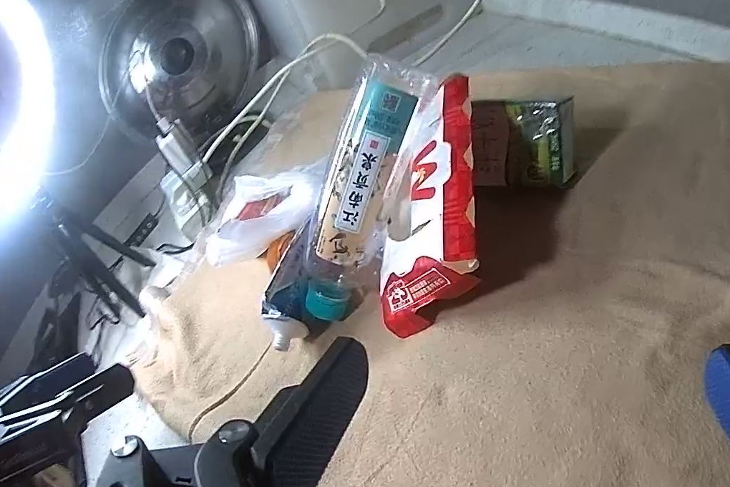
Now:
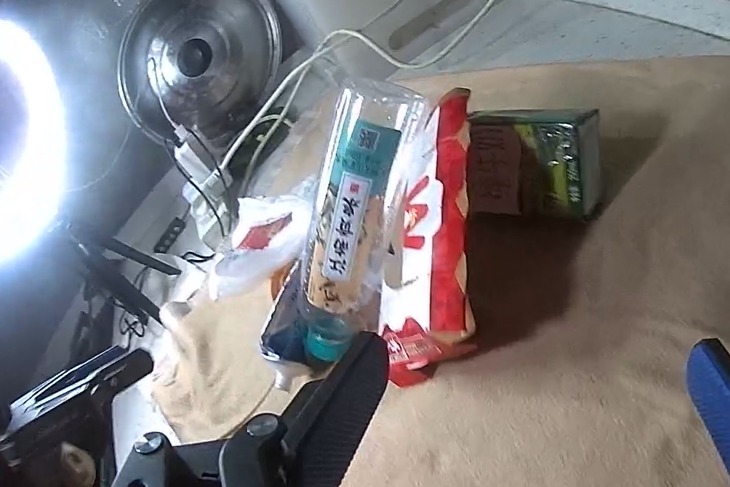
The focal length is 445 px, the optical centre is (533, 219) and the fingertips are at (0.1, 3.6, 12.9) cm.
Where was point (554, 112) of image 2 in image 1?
[536, 99]
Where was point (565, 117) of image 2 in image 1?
[548, 99]
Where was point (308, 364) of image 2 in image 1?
[306, 323]
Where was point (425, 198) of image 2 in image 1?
[434, 157]
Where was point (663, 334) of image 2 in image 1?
[641, 270]
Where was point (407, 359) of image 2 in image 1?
[412, 302]
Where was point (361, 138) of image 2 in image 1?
[385, 101]
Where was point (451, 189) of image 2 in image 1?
[458, 148]
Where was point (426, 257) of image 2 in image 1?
[437, 203]
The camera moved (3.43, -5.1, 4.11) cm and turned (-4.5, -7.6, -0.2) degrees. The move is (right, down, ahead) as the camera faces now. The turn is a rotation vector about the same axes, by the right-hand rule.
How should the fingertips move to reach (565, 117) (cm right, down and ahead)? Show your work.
Match in image 1: (548, 99)
Lens distortion: small
Corrected for the turn = (548, 99) rotated by (4.5, 7.6, 0.2) degrees = (609, 59)
Shift in y = 59 - 117 = -58 px
Pixels from centre = 59 - 219 = -160 px
Depth = (focal length * move down - pixels from centre * move ahead) / shift = (445 * (-5.1) - (-160) * 4.11) / (-58) = (-2269.5 - (-657.6)) / (-58) = -1611.9 / (-58) = 27.8 cm
Right of the camera = (x - centre x) * depth / focal length = (565 - 533) * 27.8 / 445 = 2.0 cm
Down from the camera = (y - centre y) * depth / focal length = (117 - 219) * 27.8 / 445 = -6.4 cm
From the fingertips = (right, down, depth) - fingertips = (2.0, -6.4, 27.8) - (0.1, 3.6, 12.9) = (1.9, -10.0, 14.9) cm
Would closing now pinch that exact spot? no
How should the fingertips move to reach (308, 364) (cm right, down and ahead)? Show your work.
Match in image 1: (306, 323)
Lens distortion: too large to triangulate
Estimated depth: about 28.0 cm
Right of the camera: about -16.3 cm
Down from the camera: about 10.5 cm
From the fingertips = (right, down, depth) - fingertips = (-16.3, 10.5, 28.0) - (0.1, 3.6, 12.9) = (-16.4, 6.9, 15.1) cm
Would closing now pinch that exact spot? no
